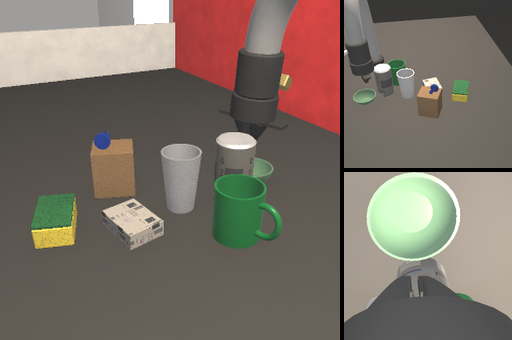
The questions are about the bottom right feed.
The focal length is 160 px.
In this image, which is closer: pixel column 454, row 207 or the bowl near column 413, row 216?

Going with pixel column 454, row 207.

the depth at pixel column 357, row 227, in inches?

The camera is 7.0in from pixel column 357, row 227.

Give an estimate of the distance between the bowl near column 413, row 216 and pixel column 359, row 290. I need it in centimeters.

Estimated: 14.7cm.

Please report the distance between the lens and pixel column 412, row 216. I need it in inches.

It's 6.9in away.

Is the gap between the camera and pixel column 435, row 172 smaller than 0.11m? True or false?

False

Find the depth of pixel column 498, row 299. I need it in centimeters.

I'd say 27.3cm.

